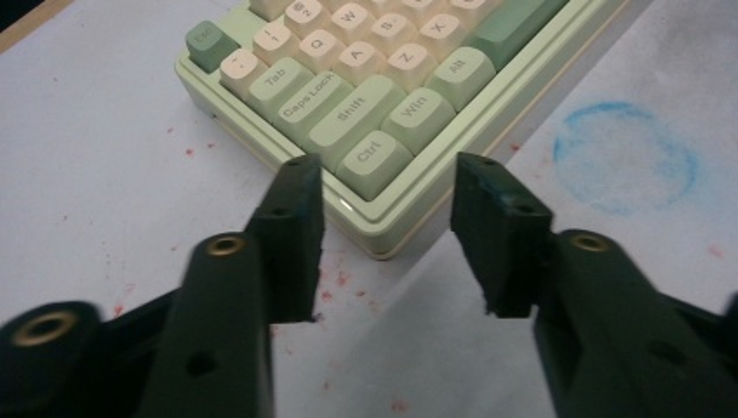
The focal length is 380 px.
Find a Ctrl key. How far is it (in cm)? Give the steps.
Pixel: (378, 159)
Endpoints: (349, 188), (396, 141)
Apparent span = sqrt((396 - 349)**2 + (188 - 141)**2) = 66 px
Real span ~ 2.2 cm
Depth = focal length * real span / apparent span = 380 * 2.2 / 66 = 12.7 cm
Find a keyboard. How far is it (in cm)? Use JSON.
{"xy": [385, 84], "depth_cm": 13.8}
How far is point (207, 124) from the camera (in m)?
0.20
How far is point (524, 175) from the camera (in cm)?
14.2
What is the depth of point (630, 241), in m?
0.12
